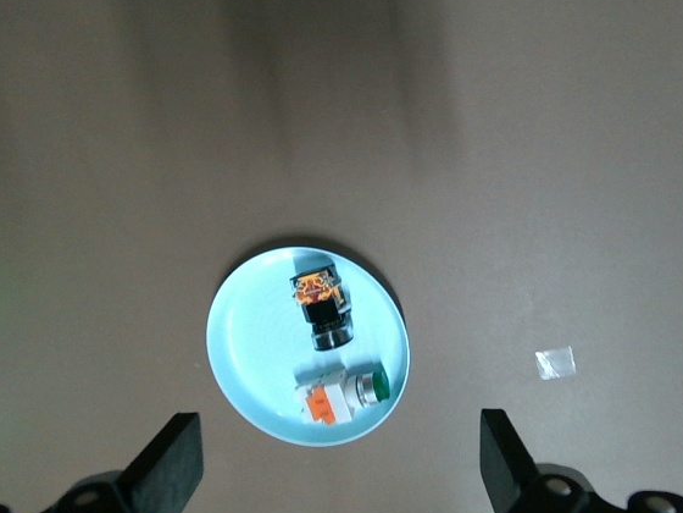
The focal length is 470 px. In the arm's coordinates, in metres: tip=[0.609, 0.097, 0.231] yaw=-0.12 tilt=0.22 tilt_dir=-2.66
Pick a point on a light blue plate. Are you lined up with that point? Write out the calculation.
Light blue plate: pixel (260, 346)
Going straight down, the gripper lands at: (413, 256)
Gap right in the image ≈ -0.141 m
Gap up in the image ≈ -0.087 m
Image right, in the arm's axes = (cos(yaw), sin(yaw)) = (cos(-0.12), sin(-0.12)) = (0.993, -0.120)
Image up, in the arm's axes = (-sin(yaw), cos(yaw)) = (0.120, 0.993)
Move = gap right × image right + gap up × image up = -0.141 × (0.993, -0.120) + (-0.087) × (0.120, 0.993) = (-0.150, -0.069) m
Goal = tip + move = (0.609, 0.097) + (-0.150, -0.069) = (0.459, 0.028) m
Length of the move = √((-0.150)² + (-0.069)²) = 0.165 m
Lined up (within 0.02 m)? 0.165 ≥ 0.02, so no
